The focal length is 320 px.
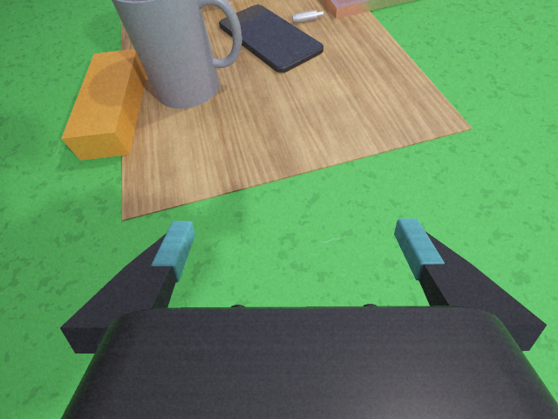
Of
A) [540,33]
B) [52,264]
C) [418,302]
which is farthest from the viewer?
[540,33]

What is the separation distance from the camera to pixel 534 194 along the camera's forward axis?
11.18 inches

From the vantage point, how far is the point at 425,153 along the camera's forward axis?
0.32 meters

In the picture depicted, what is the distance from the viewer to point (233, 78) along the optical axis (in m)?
0.40

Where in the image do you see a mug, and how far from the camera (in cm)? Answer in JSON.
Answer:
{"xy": [177, 47], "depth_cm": 31.8}

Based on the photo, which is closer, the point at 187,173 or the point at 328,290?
the point at 328,290

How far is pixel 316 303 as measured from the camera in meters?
0.25

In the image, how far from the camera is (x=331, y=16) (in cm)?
46.2

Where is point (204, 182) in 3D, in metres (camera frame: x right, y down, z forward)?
(-0.072, -0.026, 0.314)

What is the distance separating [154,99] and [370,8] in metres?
0.33

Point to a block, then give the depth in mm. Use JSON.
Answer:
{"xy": [106, 106], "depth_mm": 337}

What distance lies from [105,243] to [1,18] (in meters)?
0.52

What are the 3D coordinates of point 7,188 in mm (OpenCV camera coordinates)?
(-277, -21, 331)

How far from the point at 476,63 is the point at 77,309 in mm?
487

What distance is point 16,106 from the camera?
404mm

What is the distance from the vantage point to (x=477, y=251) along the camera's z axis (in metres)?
0.26

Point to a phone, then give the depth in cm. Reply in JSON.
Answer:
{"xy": [274, 38], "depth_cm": 42.6}

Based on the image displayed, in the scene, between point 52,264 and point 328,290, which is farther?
point 52,264

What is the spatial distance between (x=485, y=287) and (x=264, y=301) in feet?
0.55

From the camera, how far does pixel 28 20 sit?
0.52m

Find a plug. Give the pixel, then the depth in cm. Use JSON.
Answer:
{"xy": [306, 16], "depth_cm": 45.0}
